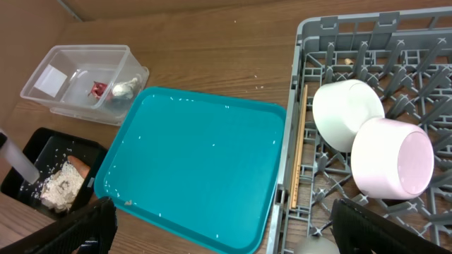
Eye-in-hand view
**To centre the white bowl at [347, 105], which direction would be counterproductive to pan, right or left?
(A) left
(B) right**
(A)

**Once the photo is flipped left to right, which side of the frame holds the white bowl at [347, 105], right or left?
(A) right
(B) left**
(B)

